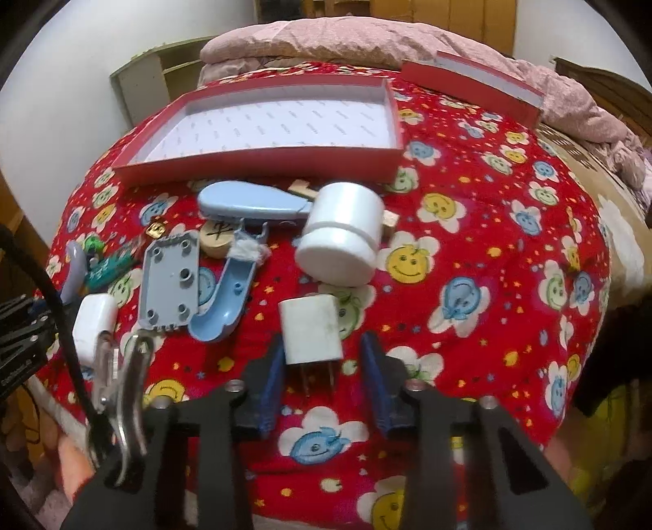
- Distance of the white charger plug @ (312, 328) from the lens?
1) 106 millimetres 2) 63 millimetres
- 1
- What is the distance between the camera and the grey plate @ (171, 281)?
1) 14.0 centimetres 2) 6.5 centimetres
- 1
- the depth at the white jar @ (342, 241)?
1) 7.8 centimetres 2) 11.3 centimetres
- 2
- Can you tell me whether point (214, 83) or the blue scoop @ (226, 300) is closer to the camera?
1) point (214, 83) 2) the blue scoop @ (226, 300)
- 2
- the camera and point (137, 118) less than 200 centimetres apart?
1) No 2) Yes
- 2
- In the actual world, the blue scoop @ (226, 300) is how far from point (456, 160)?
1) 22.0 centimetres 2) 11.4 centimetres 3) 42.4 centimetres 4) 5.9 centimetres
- 1
